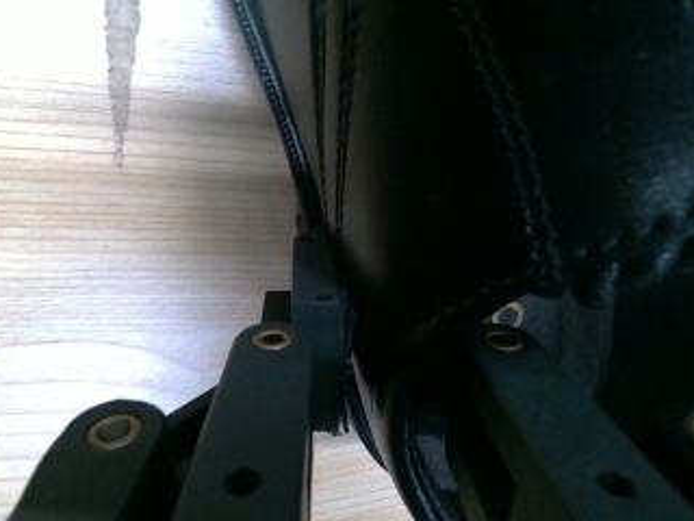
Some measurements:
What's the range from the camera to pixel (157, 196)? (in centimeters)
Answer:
13.3 centimeters
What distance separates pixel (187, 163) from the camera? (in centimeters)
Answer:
13.2 centimeters
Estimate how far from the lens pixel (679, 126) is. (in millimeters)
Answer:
50 millimeters
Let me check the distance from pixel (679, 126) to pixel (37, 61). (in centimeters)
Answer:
13.7 centimeters
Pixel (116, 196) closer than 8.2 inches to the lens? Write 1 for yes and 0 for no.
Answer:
1
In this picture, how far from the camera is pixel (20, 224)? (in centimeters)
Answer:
12.7 centimeters
